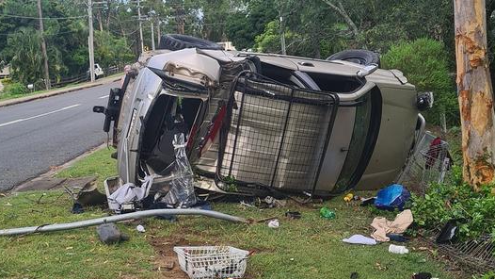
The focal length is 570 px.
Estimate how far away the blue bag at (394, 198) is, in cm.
609.0
